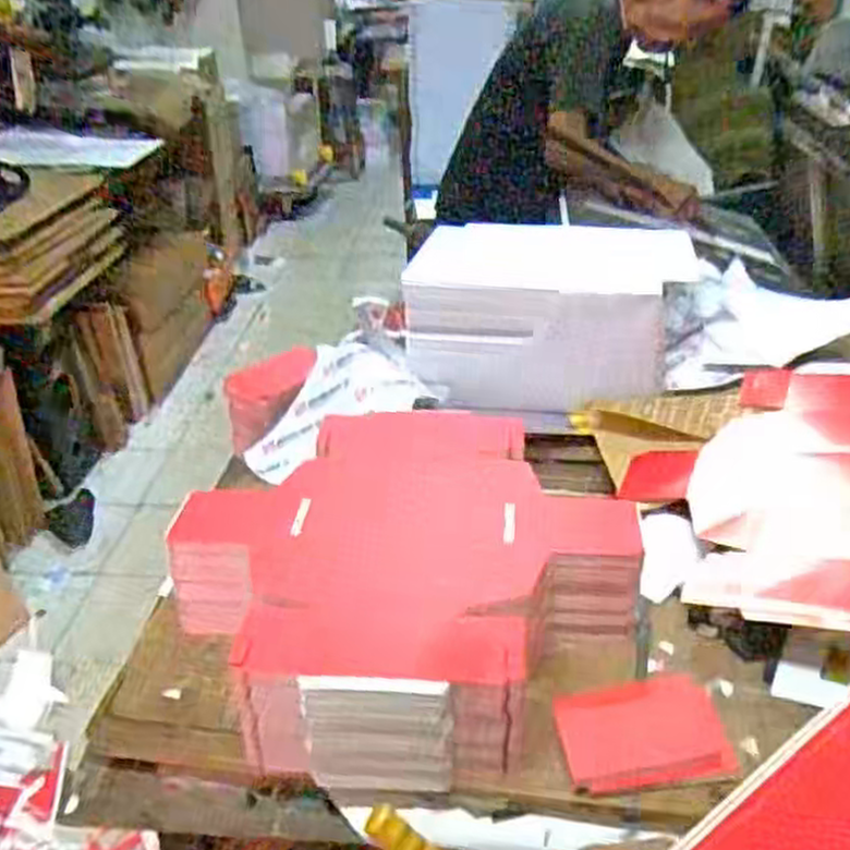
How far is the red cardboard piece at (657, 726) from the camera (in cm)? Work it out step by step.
Edge pixels: (563, 754), (722, 721)
Actual size ≈ 15.0 cm
Size in the image = sqrt((722 - 563)^2 + (754 - 721)^2) = 162 px
Focal length ≈ 850 px
Depth = focal length * actual size / size in the image = 850 * 15.0 / 162 = 78.7 cm
